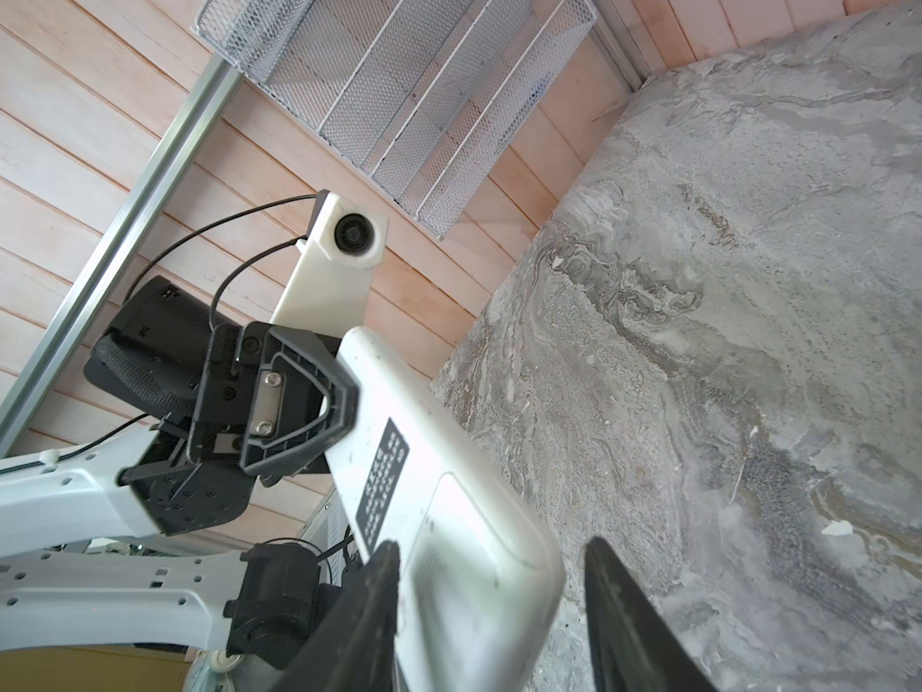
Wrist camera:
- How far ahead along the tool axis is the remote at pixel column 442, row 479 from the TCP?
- 0.010 m.
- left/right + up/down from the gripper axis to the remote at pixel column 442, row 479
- 0.010 m left, then 0.015 m up.
